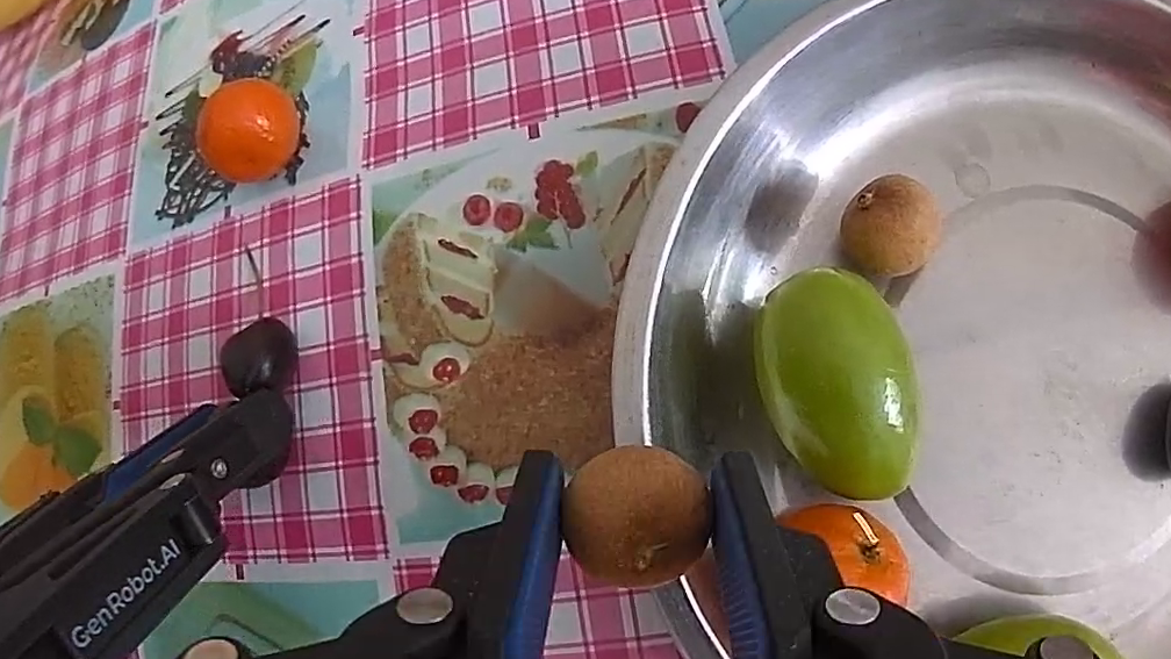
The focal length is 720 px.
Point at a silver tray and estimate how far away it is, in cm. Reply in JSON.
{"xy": [1057, 101], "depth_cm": 18.6}
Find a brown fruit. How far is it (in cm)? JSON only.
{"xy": [638, 516], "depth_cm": 11.2}
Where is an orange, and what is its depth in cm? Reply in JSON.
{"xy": [251, 116], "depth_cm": 21.0}
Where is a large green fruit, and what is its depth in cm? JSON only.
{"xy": [838, 385], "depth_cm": 15.2}
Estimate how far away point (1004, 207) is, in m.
0.185
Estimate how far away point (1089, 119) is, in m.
0.183
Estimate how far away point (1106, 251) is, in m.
0.175
